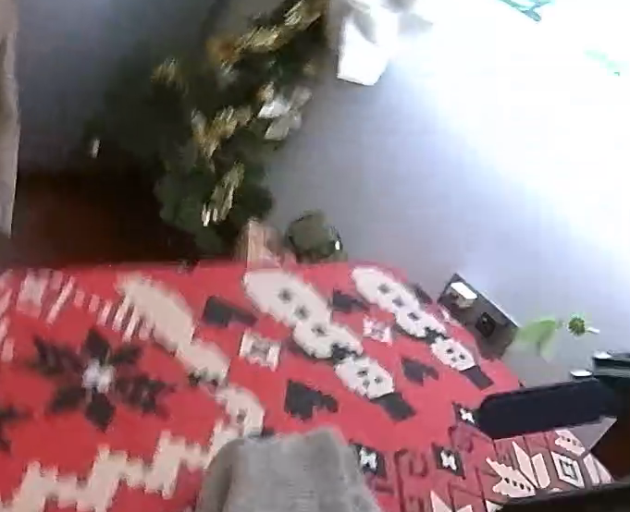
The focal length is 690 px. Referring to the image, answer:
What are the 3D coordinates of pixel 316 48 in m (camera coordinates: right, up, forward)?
(0.018, 0.446, 1.437)

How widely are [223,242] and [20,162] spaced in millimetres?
509

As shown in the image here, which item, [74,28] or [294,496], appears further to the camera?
[74,28]

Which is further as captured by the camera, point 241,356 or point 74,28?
point 74,28

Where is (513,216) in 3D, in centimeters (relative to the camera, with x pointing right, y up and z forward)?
(38.0, 8.5, 127.9)

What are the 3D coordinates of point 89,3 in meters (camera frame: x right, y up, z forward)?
(-0.455, 0.568, 1.374)

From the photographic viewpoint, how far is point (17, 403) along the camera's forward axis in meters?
0.26

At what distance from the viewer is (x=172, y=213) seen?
1412 millimetres

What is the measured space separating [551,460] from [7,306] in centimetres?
38.4

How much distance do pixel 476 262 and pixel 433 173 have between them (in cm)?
19.6

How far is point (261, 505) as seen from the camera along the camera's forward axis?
221 millimetres

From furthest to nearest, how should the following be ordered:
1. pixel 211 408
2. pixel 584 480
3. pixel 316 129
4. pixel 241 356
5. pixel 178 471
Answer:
pixel 316 129 → pixel 584 480 → pixel 241 356 → pixel 211 408 → pixel 178 471

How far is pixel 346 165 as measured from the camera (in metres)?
1.48

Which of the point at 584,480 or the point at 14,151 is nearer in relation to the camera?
the point at 584,480

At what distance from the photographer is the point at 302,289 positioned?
490mm

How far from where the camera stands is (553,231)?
1227mm

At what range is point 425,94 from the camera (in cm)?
137.1

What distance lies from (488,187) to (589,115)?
250 mm

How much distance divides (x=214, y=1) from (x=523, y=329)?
103.3 cm

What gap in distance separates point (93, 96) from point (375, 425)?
134.8cm

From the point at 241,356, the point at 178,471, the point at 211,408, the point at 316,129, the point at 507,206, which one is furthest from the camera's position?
the point at 316,129

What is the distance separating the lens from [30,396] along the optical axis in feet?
0.88

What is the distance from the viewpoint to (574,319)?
1.17 m
